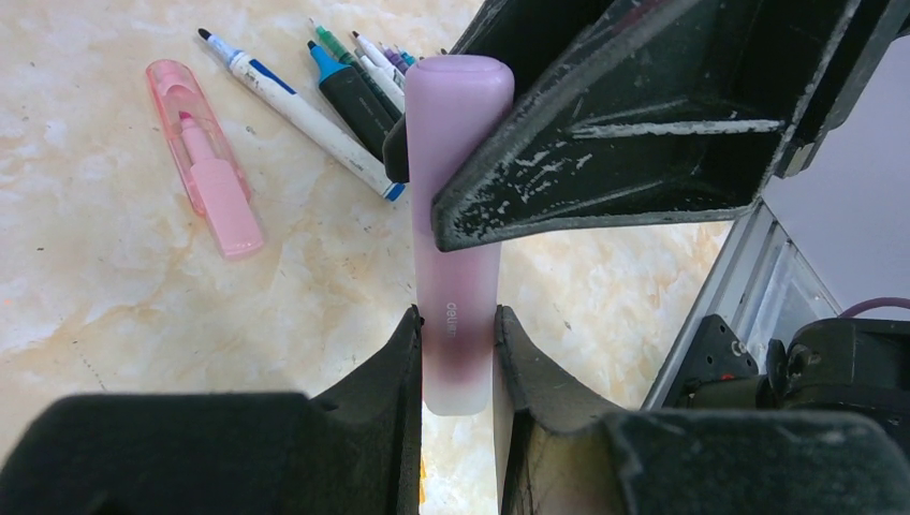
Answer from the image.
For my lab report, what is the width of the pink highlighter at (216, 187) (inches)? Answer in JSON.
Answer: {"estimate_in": 1.0}
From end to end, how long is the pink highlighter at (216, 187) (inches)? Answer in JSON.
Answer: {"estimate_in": 4.3}
